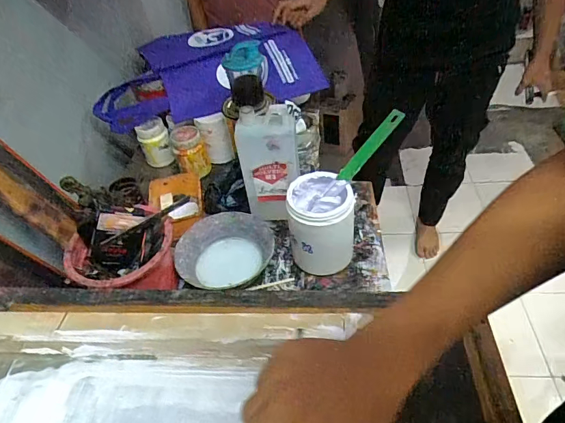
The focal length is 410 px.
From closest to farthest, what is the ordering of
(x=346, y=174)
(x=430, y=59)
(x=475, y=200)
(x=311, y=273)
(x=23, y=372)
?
(x=23, y=372), (x=346, y=174), (x=311, y=273), (x=430, y=59), (x=475, y=200)

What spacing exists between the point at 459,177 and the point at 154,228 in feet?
4.46

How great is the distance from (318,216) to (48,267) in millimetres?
431

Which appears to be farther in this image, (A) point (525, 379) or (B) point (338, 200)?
(A) point (525, 379)

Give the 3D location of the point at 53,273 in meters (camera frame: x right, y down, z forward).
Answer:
(-0.361, 0.098, 0.653)

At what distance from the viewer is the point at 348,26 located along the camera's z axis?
1.08 meters

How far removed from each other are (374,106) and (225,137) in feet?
2.19

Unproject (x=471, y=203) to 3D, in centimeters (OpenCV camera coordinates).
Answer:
(79.3, -3.3, 173.7)

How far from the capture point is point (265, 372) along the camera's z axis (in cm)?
29.4

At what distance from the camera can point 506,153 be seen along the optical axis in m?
1.99

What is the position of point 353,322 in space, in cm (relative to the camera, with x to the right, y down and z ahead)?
(6.9, 10.8, 40.4)

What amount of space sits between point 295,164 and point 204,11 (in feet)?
3.60

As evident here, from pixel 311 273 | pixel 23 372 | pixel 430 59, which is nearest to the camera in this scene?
pixel 23 372

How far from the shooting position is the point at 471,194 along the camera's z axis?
1768 mm

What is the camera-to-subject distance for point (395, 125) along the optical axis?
54.0 cm

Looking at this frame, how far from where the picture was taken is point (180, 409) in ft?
1.29

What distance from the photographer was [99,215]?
0.58m

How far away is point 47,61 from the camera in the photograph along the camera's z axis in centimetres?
85.5

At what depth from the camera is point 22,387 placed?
1.373 ft

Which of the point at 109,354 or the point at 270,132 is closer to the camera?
the point at 109,354

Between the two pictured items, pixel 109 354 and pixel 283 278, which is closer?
pixel 109 354

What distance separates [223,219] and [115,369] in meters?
0.33

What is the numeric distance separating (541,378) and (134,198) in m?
1.30
